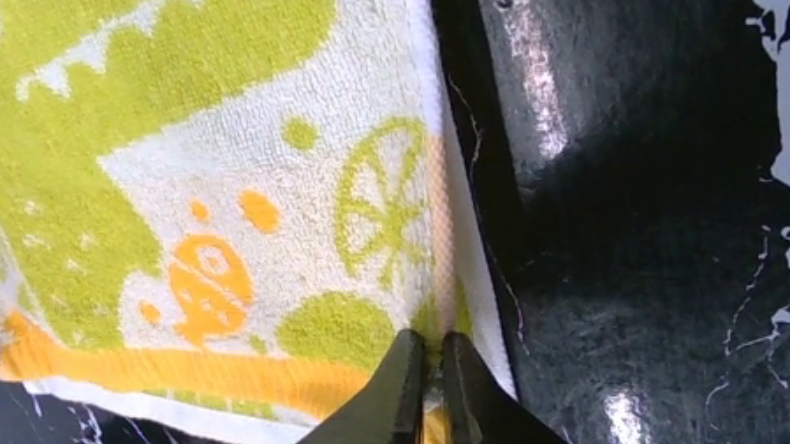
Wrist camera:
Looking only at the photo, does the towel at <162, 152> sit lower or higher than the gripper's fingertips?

higher

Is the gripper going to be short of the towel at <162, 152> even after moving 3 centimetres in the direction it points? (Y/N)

Y

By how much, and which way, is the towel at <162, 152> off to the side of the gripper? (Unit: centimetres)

left 7

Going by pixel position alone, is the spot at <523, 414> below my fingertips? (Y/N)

Y

